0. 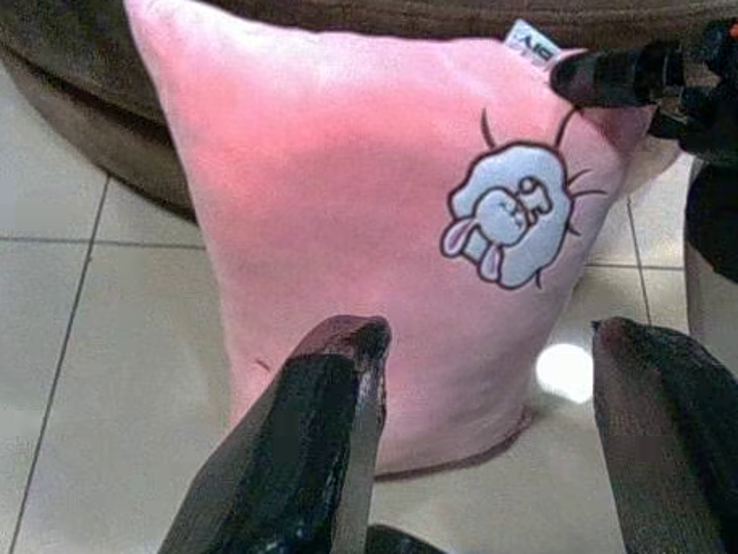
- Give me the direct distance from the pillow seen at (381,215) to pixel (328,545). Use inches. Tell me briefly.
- Roughly 11.0 inches in a straight line.
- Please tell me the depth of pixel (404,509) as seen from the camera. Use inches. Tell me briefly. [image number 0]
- Its depth is about 21.7 inches.
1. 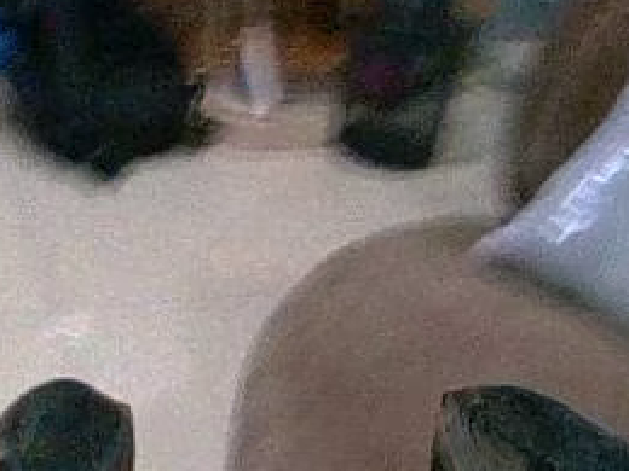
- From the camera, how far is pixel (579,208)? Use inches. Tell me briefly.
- Close to 26.1 inches.
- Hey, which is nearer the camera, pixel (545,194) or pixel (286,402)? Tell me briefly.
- That would be pixel (286,402).
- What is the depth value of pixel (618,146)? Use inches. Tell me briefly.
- The depth is 26.2 inches.
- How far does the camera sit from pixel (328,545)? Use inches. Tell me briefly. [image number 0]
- Maybe 2.4 inches.
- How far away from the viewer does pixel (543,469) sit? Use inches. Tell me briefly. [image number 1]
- 3.0 inches from the camera.
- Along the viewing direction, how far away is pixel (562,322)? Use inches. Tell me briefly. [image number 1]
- About 24.9 inches from the camera.
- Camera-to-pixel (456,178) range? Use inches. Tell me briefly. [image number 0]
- Around 12.7 inches.
